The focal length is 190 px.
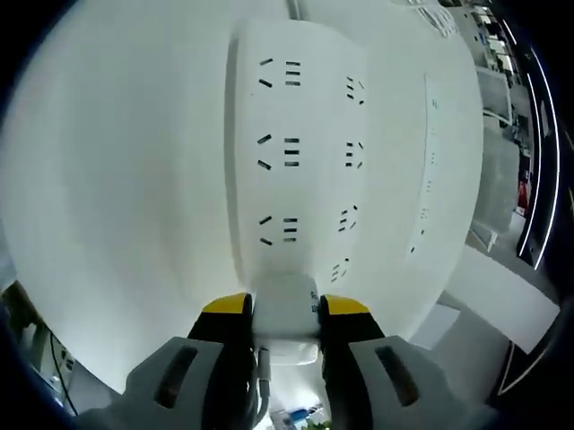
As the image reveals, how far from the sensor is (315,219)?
0.367 feet

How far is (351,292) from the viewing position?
21.1 centimetres

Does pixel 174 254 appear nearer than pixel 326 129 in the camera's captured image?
No

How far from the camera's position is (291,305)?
0.089 metres

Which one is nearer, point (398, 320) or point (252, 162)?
point (252, 162)

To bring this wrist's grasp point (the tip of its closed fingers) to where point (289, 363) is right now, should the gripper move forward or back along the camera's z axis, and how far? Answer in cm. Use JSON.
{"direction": "back", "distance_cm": 4.8}

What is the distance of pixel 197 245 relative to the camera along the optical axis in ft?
0.393

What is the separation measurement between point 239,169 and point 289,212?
38 millimetres

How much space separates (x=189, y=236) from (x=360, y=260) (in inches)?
6.70

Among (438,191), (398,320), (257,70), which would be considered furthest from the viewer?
(398,320)

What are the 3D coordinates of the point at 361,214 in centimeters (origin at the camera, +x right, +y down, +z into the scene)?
(7.2, 0.0, 17.0)

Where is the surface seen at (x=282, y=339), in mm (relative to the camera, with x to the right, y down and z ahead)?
(-1, 55, 70)

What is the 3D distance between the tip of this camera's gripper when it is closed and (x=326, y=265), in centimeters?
2.6

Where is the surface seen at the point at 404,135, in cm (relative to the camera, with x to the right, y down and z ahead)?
(12.7, -8.5, 16.2)

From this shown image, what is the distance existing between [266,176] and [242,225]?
36 mm

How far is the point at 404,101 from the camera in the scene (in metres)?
0.148

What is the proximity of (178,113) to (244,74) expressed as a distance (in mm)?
45

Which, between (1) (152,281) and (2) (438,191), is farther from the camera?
(2) (438,191)

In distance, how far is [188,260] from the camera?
121 mm

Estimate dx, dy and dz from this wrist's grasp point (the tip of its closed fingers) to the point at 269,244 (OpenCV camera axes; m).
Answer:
(-0.021, -0.038, -0.017)

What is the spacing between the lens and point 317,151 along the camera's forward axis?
0.320 ft

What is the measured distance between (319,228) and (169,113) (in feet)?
0.383

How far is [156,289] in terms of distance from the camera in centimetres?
11.6

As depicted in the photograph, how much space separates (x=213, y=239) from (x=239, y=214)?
0.091 ft

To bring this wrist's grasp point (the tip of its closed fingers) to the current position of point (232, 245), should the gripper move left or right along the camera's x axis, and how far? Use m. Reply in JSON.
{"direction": "left", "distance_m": 0.049}

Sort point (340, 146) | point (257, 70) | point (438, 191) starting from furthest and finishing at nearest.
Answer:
point (438, 191) → point (340, 146) → point (257, 70)

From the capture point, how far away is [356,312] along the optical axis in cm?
8.0
